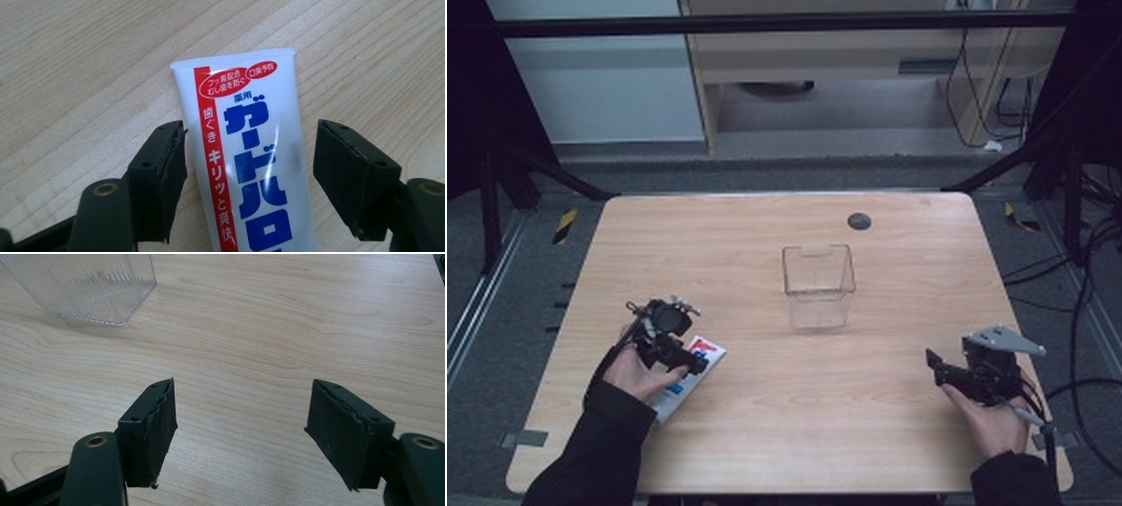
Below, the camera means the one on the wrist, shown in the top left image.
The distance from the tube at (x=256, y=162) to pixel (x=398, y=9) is 117 millimeters.
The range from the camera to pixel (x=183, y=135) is 113 millimeters.
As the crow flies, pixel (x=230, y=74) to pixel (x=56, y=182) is 101 millimeters.
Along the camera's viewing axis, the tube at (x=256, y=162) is 109 millimeters out.
